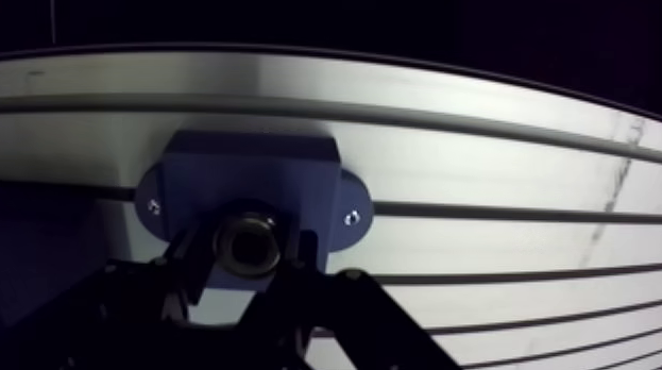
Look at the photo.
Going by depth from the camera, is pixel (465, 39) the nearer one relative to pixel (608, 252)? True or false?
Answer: True.
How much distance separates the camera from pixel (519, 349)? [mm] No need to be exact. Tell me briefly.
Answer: 294 mm.
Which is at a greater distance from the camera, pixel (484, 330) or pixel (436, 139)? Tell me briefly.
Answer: Pixel (484, 330), I'd say.
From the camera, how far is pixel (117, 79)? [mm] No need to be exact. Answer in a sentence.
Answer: Pixel (117, 79) sits about 163 mm away.
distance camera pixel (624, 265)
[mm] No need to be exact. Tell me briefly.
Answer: Maybe 261 mm.
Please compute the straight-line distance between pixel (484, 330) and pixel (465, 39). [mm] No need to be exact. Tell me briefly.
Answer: Just about 210 mm.
